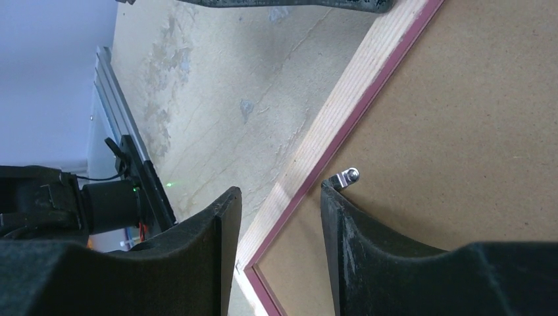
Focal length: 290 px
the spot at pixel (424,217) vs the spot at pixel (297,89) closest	the spot at pixel (424,217)
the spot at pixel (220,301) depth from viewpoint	9.9 cm
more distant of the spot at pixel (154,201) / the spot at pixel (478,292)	the spot at pixel (154,201)
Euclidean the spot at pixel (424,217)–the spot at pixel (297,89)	10.2 cm
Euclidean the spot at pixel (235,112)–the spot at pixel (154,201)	19.5 cm
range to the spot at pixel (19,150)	54.5 cm
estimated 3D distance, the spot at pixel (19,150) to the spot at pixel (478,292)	74.1 cm
